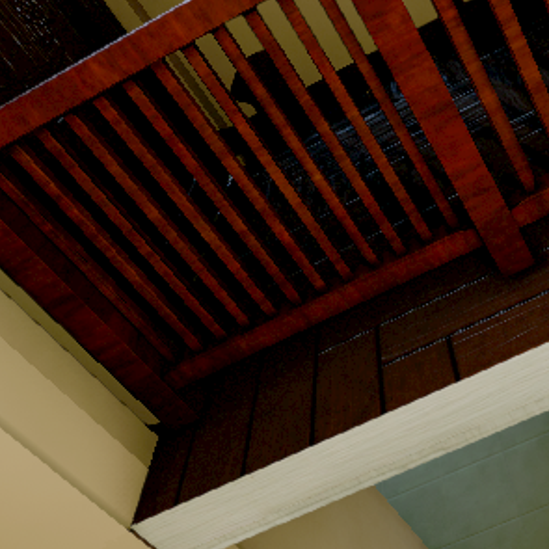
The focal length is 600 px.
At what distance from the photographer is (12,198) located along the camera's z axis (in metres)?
1.47

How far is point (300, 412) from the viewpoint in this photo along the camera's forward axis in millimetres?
1576

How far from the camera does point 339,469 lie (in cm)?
151

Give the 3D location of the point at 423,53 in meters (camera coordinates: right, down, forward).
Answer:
(0.30, -0.45, 1.13)

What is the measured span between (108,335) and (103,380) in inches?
8.4

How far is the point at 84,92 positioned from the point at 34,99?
0.33ft

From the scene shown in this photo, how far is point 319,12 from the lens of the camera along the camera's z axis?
2.78 m

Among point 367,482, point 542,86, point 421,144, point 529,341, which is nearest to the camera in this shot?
point 542,86

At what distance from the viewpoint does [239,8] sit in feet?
3.70

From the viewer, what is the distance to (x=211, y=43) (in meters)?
2.94

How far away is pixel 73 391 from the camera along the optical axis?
5.47 feet

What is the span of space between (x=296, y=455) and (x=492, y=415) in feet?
1.50

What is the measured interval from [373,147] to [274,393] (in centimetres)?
73

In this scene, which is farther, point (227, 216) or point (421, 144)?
point (421, 144)

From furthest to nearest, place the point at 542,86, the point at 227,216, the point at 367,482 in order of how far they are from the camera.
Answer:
1. the point at 367,482
2. the point at 227,216
3. the point at 542,86

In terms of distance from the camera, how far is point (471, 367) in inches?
52.3

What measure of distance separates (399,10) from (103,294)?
1033 mm

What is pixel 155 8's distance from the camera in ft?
9.41

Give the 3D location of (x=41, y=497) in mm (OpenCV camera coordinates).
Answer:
(-491, 471, 1600)

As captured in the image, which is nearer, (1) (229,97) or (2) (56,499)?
(1) (229,97)

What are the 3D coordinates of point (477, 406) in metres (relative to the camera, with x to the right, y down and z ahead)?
(0.46, 0.29, 1.37)

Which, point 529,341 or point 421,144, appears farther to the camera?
point 421,144

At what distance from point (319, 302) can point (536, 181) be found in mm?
618
